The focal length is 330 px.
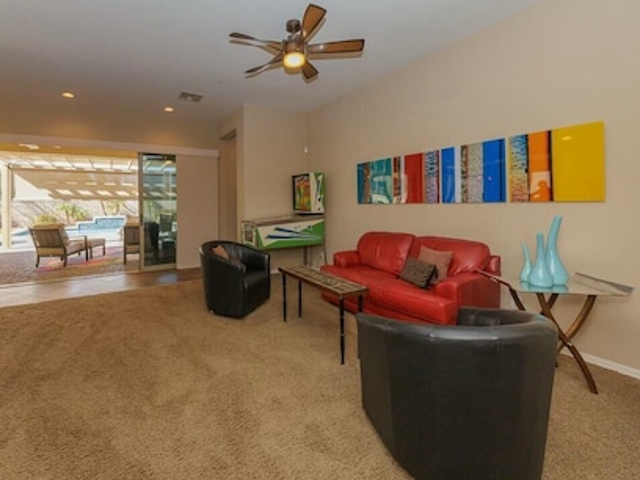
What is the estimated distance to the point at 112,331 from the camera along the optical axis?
3063mm

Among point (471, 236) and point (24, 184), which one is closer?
point (471, 236)

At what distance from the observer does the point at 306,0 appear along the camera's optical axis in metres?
2.60

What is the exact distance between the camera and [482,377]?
4.75 ft

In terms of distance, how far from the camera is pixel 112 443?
1674 mm

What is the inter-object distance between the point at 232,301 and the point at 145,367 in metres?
1.21

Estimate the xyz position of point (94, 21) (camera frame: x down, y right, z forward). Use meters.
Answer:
(-2.05, -2.11, 2.55)

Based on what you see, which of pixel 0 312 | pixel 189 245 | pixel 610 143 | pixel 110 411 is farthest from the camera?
pixel 189 245

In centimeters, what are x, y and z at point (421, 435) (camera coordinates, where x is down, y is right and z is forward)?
(81, 39, 158)

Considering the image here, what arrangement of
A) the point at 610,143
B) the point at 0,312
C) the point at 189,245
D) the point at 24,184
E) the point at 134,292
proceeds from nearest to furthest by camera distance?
the point at 610,143
the point at 0,312
the point at 134,292
the point at 189,245
the point at 24,184

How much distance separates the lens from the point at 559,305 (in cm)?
321

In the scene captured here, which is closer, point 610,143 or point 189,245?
point 610,143

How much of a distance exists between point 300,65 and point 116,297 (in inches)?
147

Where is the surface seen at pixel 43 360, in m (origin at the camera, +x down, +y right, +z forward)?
(0.97, -2.28, 2.43)

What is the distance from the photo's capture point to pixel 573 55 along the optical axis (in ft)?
9.45

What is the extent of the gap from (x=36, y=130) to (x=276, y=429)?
580 cm

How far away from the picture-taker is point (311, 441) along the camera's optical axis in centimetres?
185

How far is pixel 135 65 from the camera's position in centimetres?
348

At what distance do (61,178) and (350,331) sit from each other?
1110cm

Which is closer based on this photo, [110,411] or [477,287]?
[110,411]

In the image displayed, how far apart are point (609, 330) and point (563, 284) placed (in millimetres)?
715

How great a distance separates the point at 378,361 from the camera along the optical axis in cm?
171

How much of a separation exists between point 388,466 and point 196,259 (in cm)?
559
